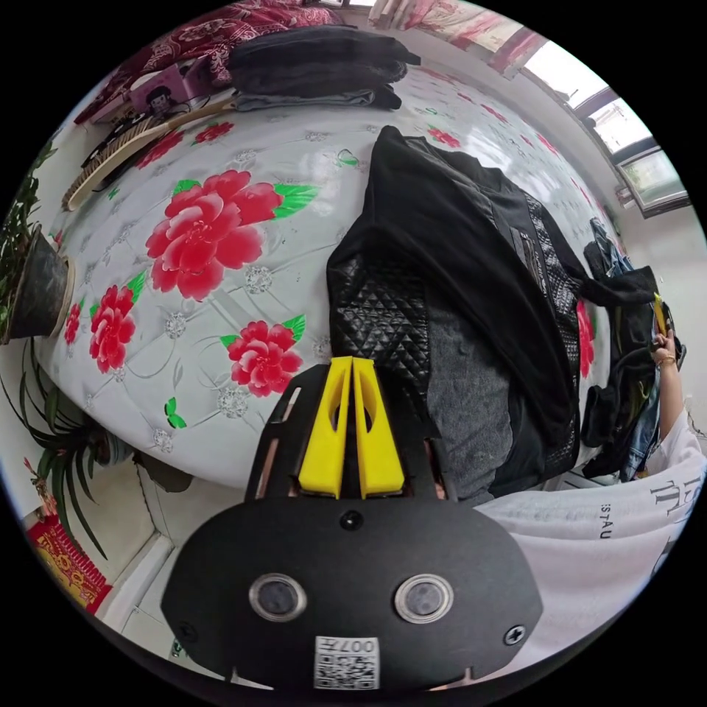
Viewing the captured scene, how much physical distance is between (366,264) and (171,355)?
269mm

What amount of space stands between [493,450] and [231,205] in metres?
0.509

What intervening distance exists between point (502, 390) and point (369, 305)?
0.757ft

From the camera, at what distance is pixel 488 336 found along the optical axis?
9.71 inches

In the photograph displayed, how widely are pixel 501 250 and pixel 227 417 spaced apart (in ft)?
1.464

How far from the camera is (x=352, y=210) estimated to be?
24.1 cm

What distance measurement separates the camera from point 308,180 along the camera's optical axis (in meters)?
0.231

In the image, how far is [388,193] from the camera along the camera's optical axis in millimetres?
223

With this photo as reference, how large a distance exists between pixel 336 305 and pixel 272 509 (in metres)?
0.196

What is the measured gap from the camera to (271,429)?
0.077m

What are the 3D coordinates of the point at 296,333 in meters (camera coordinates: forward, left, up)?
(0.229, 0.067, 0.030)

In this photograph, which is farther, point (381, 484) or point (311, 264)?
point (311, 264)

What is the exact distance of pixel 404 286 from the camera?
24.1 centimetres

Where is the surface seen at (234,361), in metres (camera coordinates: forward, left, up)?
(0.214, 0.139, -0.003)

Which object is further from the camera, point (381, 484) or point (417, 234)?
point (417, 234)

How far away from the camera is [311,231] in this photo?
0.232m

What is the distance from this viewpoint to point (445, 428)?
0.778ft

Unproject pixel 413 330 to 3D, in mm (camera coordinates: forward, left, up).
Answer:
(241, -70, 35)

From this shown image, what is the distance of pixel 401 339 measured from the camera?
0.778 feet

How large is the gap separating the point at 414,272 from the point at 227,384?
0.856 ft

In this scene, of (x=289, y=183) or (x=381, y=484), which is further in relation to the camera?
(x=289, y=183)
